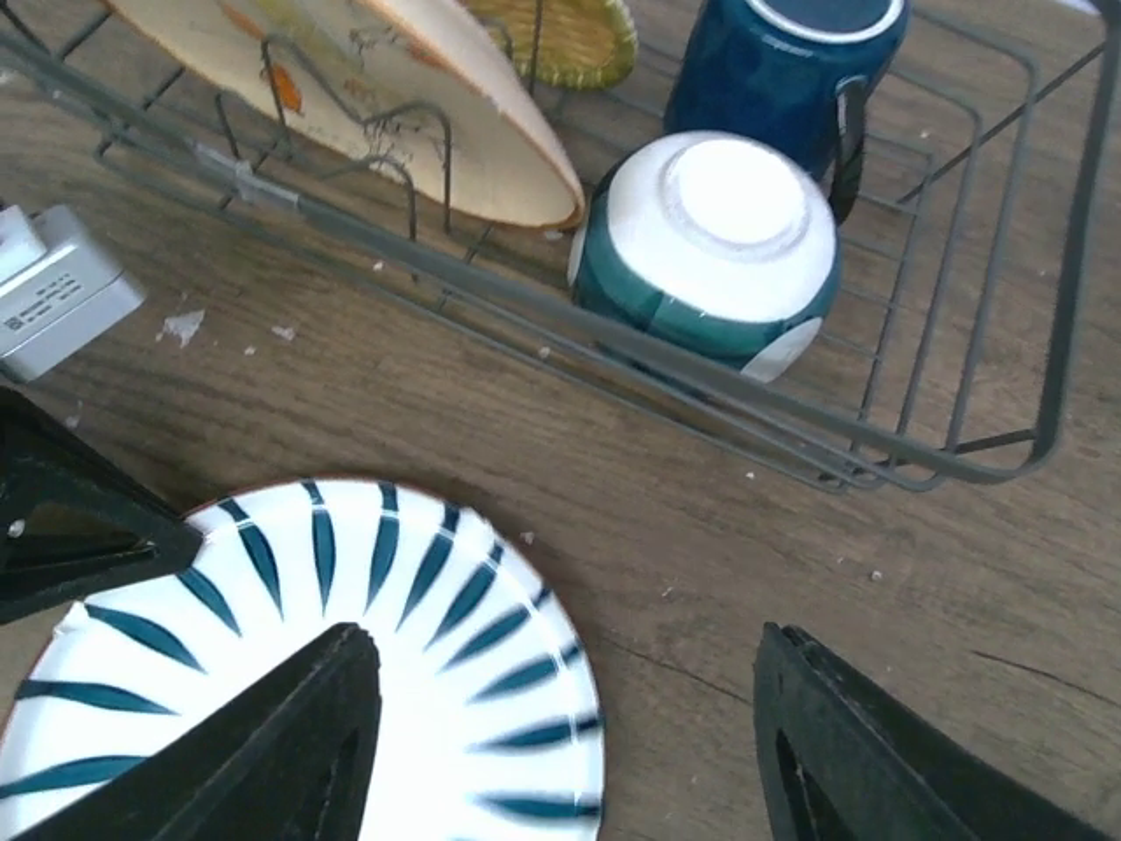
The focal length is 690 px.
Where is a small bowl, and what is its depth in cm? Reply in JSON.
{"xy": [706, 246], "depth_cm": 25.2}
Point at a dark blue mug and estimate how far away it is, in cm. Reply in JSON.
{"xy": [780, 74], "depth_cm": 27.5}
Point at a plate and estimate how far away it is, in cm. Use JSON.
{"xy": [493, 726], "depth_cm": 25.1}
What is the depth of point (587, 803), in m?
0.246
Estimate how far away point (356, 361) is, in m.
0.303
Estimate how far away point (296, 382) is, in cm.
29.6
